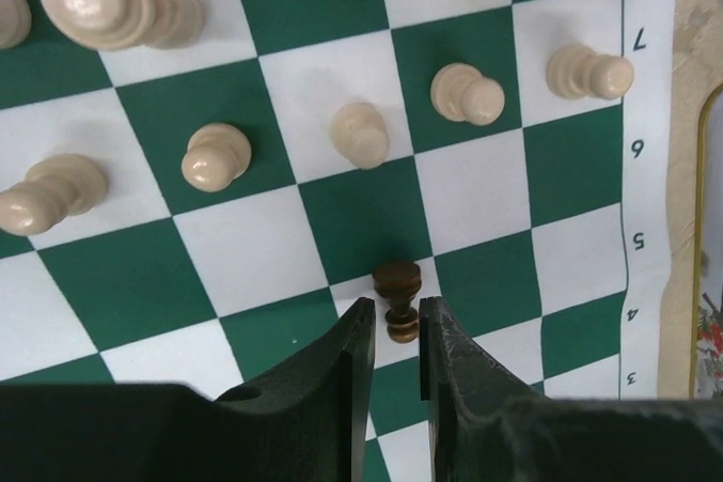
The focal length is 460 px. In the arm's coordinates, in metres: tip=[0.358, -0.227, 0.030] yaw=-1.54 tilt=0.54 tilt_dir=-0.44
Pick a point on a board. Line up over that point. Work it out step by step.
Board: at (186, 283)
Going straight down, the gripper lands at: (401, 302)
Gap right in the picture ≈ -0.065 m
Gap up in the picture ≈ 0.009 m
Picture right, in the arm's axes = (cos(yaw), sin(yaw)) = (cos(-1.54), sin(-1.54)) = (0.031, -1.000)
Picture up, in the arm's axes = (-sin(yaw), cos(yaw)) = (1.000, 0.031)
Move = gap right × picture right + gap up × picture up = -0.065 × (0.031, -1.000) + 0.009 × (1.000, 0.031) = (0.007, 0.065) m
New position = tip + move = (0.358, -0.227) + (0.007, 0.065) = (0.365, -0.162) m
Length of the move = √(0.007² + 0.065²) = 0.065 m
Lined up already (within 0.02 m)? 0.065 ≥ 0.02, so no
